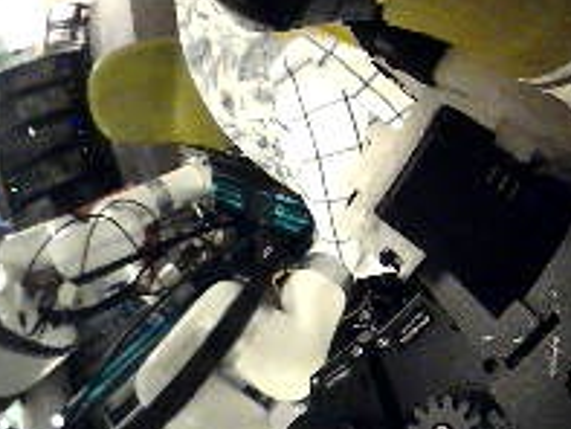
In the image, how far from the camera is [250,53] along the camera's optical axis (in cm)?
31.8

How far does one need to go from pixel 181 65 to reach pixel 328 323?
107.7 centimetres

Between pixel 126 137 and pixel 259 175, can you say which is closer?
pixel 259 175

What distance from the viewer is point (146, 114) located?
815mm

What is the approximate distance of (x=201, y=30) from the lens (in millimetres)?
338

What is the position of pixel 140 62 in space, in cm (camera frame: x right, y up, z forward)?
(-59.8, 58.0, 66.4)

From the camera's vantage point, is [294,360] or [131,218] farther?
[131,218]

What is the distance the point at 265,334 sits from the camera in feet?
0.85

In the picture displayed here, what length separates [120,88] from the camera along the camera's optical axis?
670mm

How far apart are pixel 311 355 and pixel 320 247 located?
0.582ft

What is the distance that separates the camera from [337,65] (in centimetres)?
20.5

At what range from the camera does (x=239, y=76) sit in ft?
1.15

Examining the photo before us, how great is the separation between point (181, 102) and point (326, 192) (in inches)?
37.69

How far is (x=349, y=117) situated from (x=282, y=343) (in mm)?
283

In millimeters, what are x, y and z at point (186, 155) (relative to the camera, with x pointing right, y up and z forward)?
(-300, 173, 626)

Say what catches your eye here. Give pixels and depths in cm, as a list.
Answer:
- checked cloth [334,128]: 24.4 cm

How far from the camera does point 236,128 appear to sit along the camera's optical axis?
410 millimetres

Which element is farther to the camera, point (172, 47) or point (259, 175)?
point (172, 47)
